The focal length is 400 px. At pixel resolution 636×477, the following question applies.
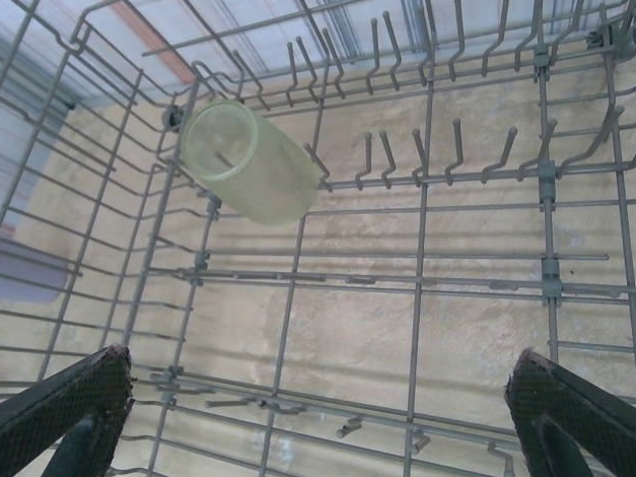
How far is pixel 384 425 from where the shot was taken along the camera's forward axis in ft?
1.02

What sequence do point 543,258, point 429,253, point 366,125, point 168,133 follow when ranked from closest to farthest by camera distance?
point 543,258
point 429,253
point 366,125
point 168,133

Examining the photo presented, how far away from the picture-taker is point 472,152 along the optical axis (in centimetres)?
36.3

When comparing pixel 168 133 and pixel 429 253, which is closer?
pixel 429 253

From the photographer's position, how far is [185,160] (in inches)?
10.80

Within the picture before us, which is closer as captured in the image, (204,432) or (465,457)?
(465,457)

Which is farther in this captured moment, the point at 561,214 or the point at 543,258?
the point at 561,214

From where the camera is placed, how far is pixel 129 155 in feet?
1.87

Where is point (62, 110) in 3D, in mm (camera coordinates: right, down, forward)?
(-458, -230, 706)

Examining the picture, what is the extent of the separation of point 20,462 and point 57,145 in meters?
0.74

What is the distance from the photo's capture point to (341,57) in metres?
0.48

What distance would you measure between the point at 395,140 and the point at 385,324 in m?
0.18

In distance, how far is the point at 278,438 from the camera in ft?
1.12

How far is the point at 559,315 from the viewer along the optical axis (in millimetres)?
291

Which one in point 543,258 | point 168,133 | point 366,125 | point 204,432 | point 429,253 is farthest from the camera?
point 168,133

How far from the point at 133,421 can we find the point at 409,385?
291 mm

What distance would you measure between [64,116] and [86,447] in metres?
0.80

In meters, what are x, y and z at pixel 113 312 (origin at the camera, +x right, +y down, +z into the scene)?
(-0.239, 0.086, 0.462)

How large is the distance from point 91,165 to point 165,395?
1.283 feet

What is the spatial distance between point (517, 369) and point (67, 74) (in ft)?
2.58

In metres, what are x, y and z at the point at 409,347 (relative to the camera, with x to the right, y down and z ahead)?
(0.074, 0.089, 0.326)

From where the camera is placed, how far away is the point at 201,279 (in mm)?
411

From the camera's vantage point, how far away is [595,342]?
0.28m
